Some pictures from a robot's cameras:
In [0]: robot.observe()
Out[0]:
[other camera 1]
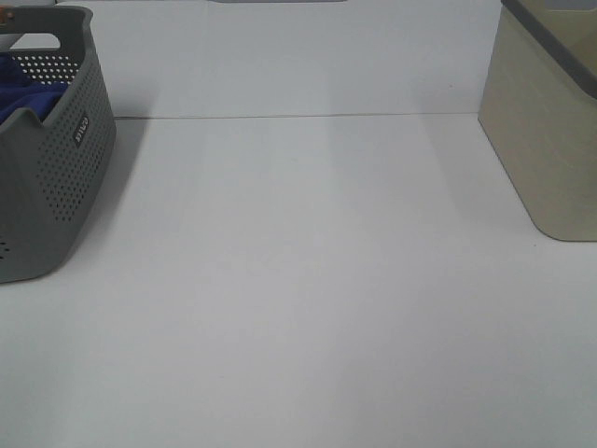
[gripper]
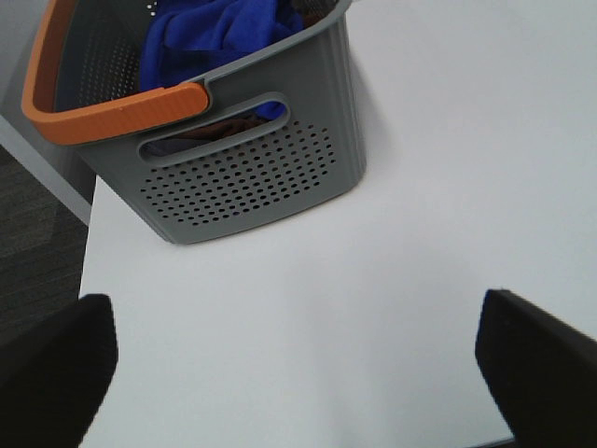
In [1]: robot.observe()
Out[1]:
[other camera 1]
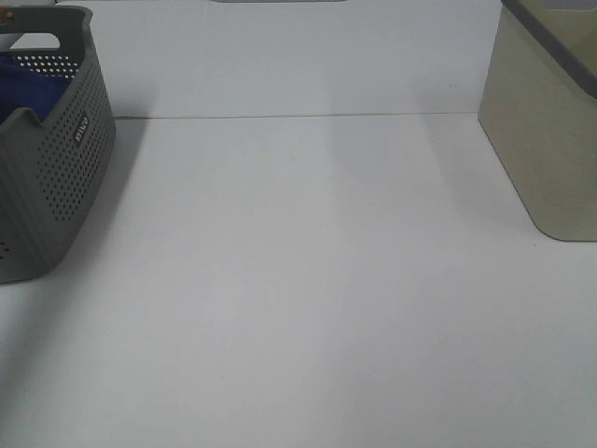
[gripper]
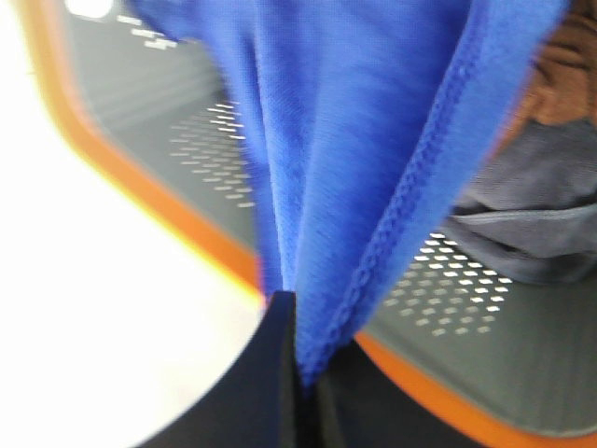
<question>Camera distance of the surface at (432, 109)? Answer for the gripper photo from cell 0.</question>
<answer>19.8 inches.</answer>
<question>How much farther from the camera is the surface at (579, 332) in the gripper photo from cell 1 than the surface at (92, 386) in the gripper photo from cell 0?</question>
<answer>6.3 inches.</answer>
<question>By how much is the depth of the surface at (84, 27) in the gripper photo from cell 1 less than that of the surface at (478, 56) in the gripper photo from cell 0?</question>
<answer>8.9 inches.</answer>
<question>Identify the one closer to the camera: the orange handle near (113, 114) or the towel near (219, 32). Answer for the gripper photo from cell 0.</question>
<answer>The orange handle.</answer>
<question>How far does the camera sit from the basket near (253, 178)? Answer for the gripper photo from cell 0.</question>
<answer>16.0 inches.</answer>
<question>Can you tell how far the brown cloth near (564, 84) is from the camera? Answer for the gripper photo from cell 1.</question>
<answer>10.2 inches.</answer>
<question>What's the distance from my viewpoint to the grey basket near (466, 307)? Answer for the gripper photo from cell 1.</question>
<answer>11.5 inches.</answer>
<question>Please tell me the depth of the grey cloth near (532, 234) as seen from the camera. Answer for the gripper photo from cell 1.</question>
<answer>11.4 inches.</answer>
